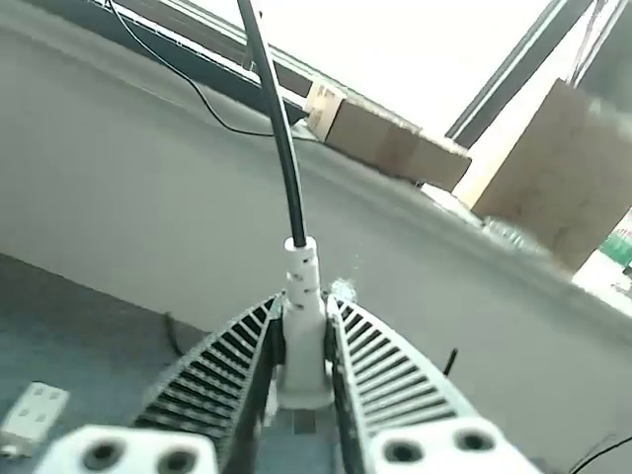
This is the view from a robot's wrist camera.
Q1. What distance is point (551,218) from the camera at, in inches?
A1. 21.1 inches.

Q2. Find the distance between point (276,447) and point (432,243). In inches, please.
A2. 11.1 inches.

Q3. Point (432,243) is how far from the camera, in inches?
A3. 21.0 inches.

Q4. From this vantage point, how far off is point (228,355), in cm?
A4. 10.4 centimeters.

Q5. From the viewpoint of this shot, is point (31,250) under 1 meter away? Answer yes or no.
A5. Yes.

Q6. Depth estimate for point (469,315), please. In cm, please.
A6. 57.9 centimeters.

